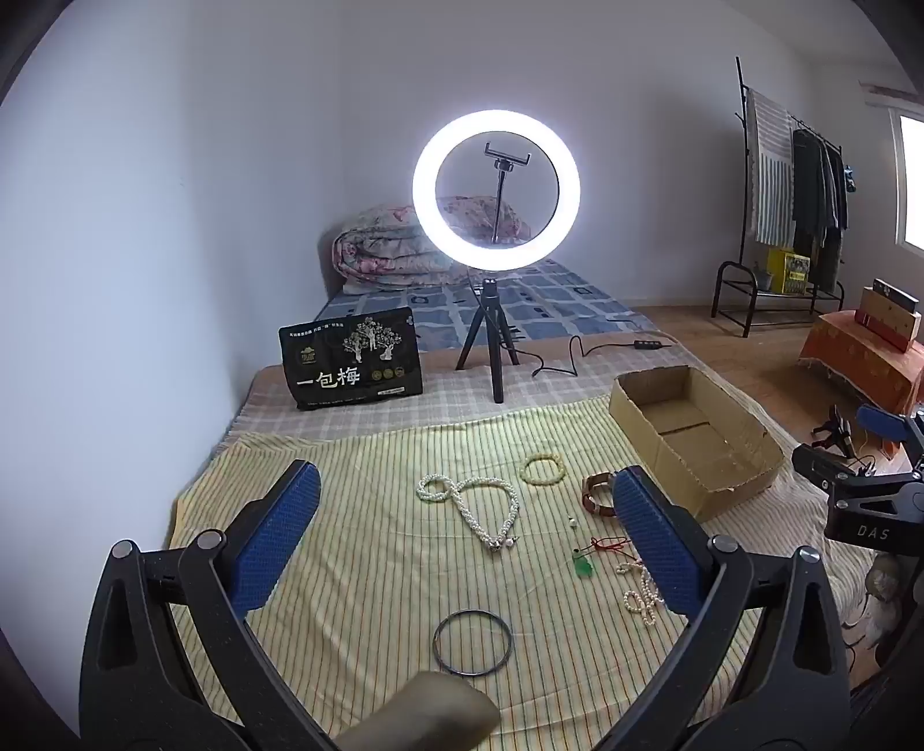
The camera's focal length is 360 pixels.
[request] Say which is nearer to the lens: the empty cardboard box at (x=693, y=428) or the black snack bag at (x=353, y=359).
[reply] The empty cardboard box.
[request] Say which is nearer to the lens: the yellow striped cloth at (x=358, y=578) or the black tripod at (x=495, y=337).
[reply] The yellow striped cloth.
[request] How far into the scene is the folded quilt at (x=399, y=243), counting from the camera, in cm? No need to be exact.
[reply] About 122 cm.
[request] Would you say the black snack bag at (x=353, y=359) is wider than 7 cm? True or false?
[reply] True.
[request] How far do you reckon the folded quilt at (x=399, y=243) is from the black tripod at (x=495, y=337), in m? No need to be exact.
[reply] About 0.79 m.
